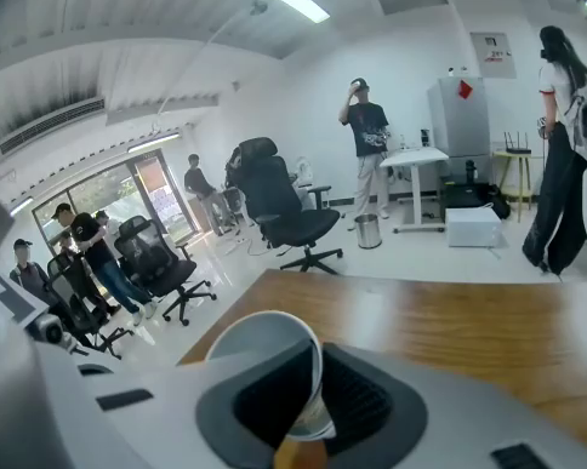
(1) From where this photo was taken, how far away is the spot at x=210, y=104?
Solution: 3.37 m.
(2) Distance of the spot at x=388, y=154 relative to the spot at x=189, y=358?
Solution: 2.61 m.
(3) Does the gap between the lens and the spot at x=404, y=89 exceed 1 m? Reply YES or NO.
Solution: YES.
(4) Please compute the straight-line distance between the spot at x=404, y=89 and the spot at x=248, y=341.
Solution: 2.87 m.
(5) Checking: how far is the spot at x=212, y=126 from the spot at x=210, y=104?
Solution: 0.53 m.
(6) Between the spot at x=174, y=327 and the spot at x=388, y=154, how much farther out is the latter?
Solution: 0.43 m.
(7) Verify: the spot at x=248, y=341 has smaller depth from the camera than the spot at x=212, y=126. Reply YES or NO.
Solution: YES.
